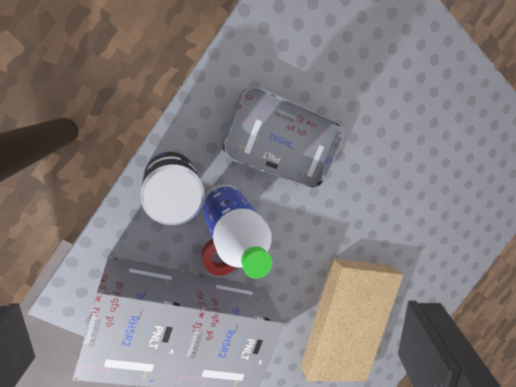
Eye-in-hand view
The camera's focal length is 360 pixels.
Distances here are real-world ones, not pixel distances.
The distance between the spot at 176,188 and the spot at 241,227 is 9.2 cm.
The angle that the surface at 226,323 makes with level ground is 0 deg.
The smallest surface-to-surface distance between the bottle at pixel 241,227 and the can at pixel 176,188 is 2.1 cm.
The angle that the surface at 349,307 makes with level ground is 0 deg.
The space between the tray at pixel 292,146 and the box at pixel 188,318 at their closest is 18.7 cm.
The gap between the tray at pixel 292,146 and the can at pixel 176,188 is 4.8 cm.
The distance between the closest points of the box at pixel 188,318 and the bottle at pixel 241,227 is 8.5 cm.
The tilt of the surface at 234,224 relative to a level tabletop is 64 deg.
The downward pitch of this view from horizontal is 69 deg.
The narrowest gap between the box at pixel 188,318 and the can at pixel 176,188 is 10.3 cm.
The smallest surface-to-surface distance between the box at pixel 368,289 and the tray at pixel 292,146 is 14.6 cm.
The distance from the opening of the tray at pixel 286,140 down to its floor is 2.6 cm.
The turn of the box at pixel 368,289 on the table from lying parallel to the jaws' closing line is 76 deg.
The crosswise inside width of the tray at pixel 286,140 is 10.4 cm.
